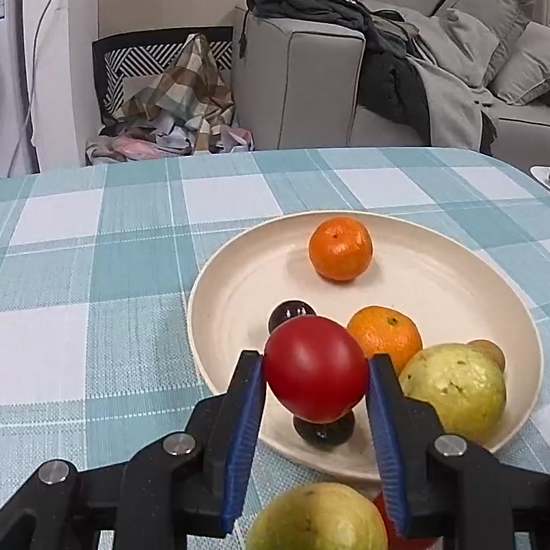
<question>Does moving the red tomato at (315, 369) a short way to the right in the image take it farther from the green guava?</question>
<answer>no</answer>
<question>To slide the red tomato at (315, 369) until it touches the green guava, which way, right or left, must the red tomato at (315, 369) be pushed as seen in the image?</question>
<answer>right</answer>
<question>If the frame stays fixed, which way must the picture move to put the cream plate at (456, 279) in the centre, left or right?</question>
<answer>left</answer>
